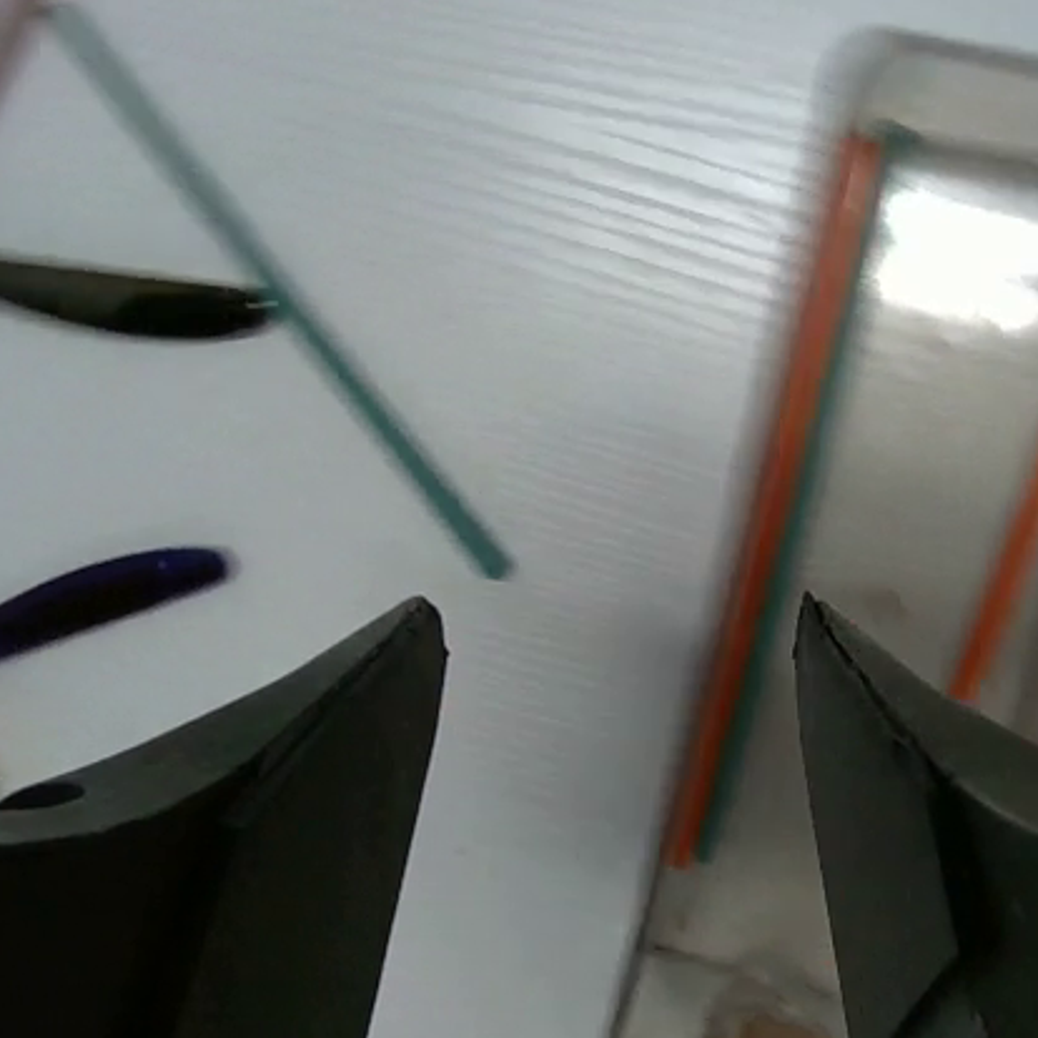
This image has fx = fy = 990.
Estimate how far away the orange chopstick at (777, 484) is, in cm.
25.5
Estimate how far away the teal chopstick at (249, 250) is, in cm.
26.1
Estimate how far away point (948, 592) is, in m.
0.248
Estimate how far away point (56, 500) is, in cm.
27.8
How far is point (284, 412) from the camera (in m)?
0.265
